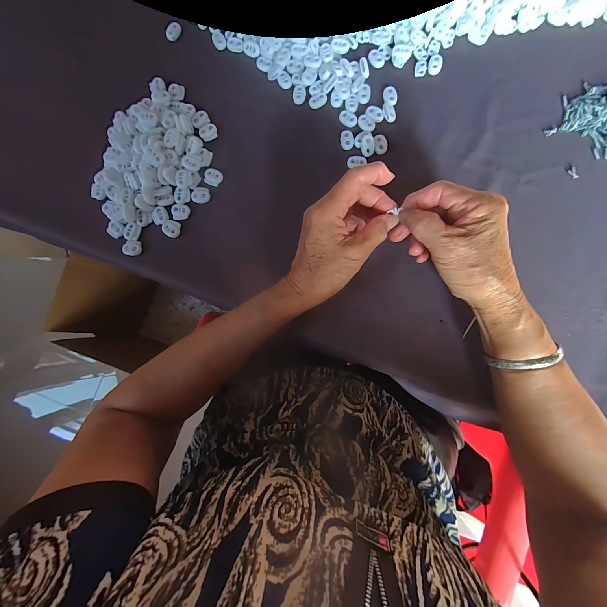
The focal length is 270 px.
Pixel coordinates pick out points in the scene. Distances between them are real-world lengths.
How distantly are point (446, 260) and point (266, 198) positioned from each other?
218 mm

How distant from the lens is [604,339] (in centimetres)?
28.2

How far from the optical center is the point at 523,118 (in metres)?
0.309

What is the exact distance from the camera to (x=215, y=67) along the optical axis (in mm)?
343

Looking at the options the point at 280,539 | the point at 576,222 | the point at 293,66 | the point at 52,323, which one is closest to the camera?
the point at 280,539

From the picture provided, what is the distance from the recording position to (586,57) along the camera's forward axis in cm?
31.4

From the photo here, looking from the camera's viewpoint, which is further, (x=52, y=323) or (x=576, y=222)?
(x=52, y=323)

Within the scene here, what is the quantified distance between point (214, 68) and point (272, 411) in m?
0.430

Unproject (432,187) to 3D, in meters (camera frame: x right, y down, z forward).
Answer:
(0.113, -0.101, 0.235)

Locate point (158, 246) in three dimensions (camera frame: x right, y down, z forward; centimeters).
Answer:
(-17.8, -7.0, 32.9)

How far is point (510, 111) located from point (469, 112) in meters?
0.046

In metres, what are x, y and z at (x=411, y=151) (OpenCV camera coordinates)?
(0.126, -0.177, 0.314)

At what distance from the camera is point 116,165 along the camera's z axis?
1.062 ft

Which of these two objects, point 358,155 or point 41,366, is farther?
point 41,366

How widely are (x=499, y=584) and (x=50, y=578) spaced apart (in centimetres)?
39.6

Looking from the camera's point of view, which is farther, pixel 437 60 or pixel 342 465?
pixel 437 60

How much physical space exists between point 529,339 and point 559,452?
10.0cm

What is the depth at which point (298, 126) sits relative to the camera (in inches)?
12.86

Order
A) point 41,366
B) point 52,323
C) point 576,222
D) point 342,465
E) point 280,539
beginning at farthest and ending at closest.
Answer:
point 41,366, point 52,323, point 576,222, point 342,465, point 280,539

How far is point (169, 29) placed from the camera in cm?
34.5

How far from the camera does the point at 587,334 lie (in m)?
0.283

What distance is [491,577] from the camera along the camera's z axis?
0.289 metres

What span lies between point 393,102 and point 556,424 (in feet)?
1.205
